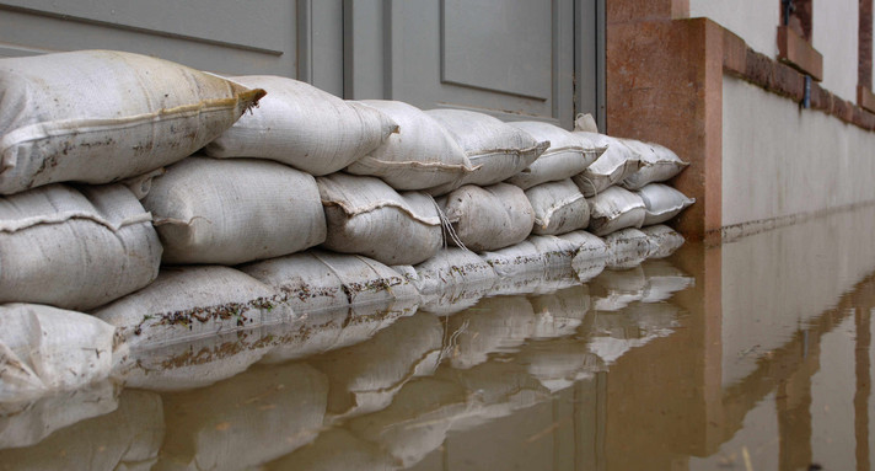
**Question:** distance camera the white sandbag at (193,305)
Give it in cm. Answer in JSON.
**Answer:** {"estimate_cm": 256.9}

